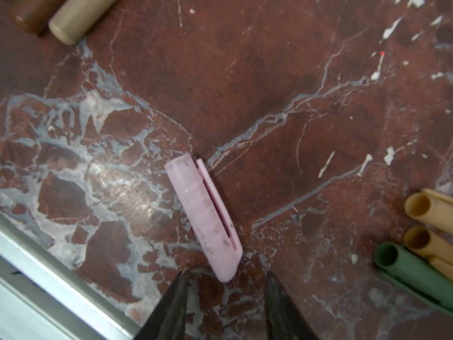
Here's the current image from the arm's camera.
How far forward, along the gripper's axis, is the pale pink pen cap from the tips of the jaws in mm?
8
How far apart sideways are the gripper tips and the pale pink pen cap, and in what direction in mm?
left 6
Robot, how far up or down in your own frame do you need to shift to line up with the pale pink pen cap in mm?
up 32
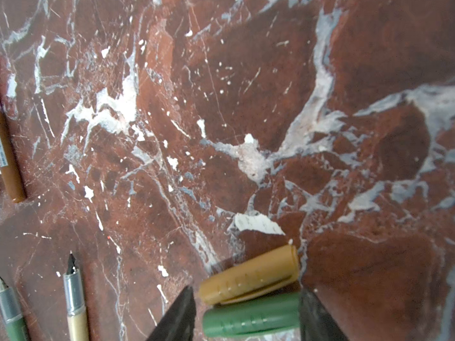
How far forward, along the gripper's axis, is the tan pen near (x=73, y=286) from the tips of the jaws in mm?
52
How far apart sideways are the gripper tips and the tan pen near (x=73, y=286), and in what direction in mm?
left 130
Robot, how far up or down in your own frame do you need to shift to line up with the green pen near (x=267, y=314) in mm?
down 17
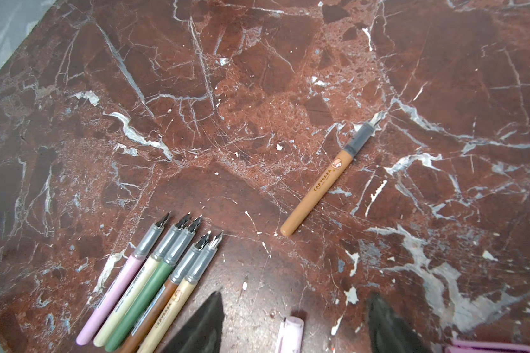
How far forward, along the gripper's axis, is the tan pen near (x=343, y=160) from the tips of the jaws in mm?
99
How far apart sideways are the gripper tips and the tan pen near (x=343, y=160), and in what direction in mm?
right 43
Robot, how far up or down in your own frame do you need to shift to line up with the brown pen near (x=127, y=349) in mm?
down 104
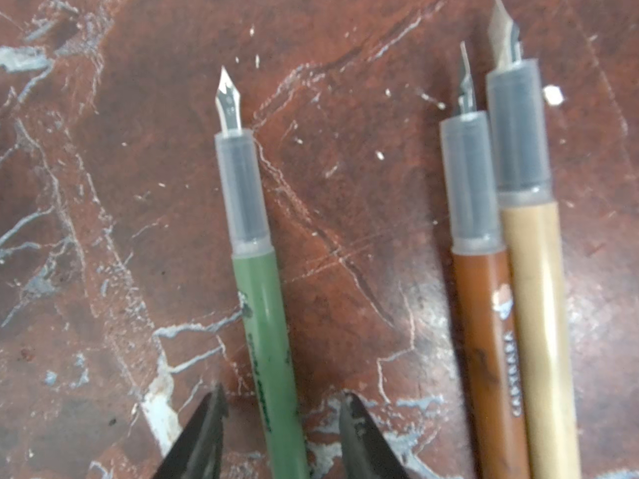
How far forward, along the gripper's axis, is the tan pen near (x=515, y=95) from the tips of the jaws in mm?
20
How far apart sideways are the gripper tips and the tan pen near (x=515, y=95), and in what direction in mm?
right 56
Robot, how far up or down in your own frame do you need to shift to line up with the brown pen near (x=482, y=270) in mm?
up 42
